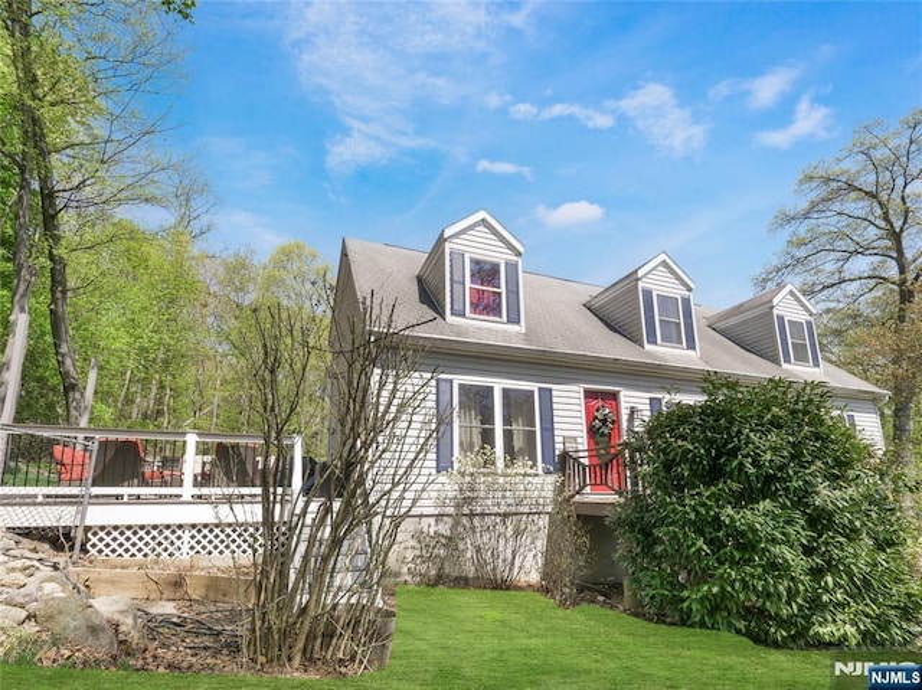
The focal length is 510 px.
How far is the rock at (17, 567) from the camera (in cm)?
489.5
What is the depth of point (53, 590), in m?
4.436
